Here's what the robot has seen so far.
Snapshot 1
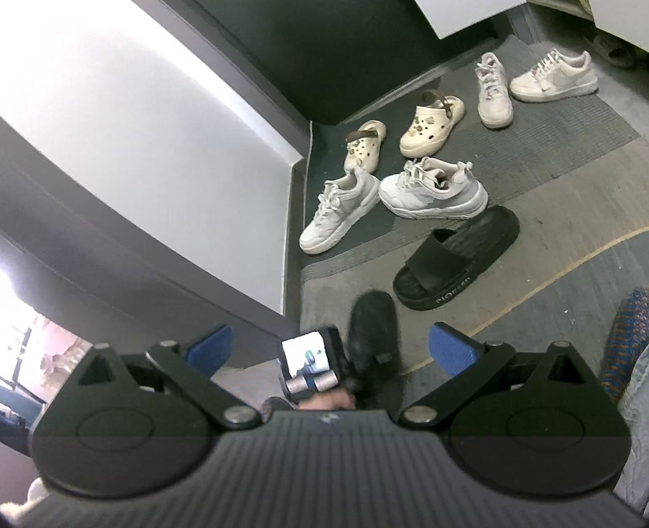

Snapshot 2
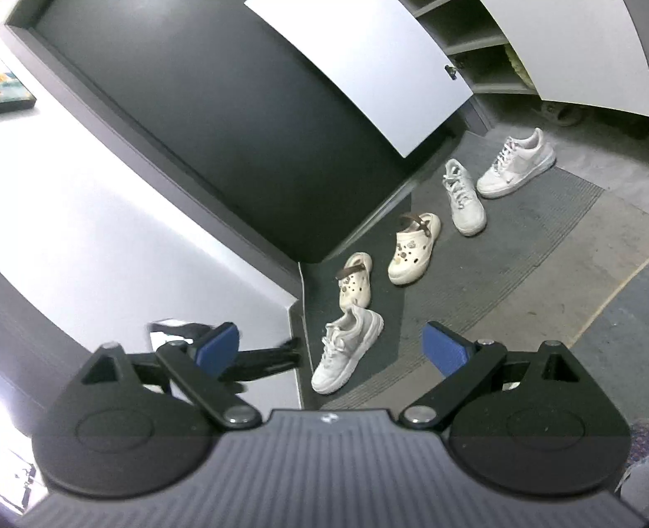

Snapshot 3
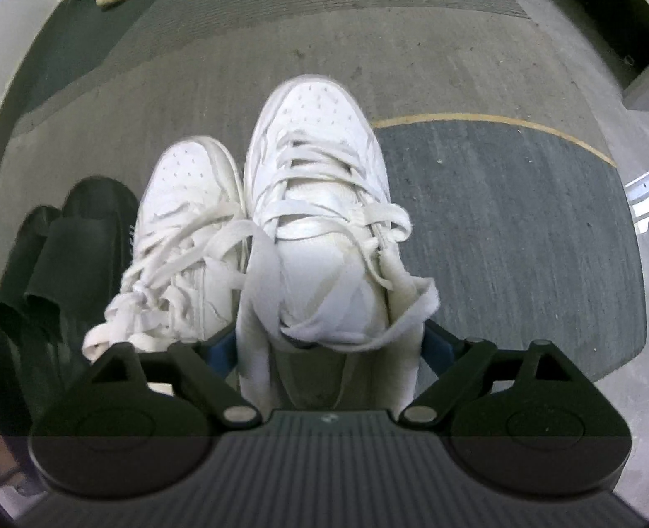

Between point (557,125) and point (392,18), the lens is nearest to point (557,125).
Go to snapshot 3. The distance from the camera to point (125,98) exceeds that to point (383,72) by 4.6 cm.
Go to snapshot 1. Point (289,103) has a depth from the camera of 108.7 cm.
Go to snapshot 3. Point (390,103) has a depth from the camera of 24.6 cm.
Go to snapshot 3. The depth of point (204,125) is 26.8 cm.
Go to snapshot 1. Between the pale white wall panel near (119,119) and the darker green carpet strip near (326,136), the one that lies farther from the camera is the darker green carpet strip.
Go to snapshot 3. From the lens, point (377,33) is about 26.4 cm away.
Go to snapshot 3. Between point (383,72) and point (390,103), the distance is 4.0 cm.
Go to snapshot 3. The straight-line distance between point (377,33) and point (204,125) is 21.1 cm.
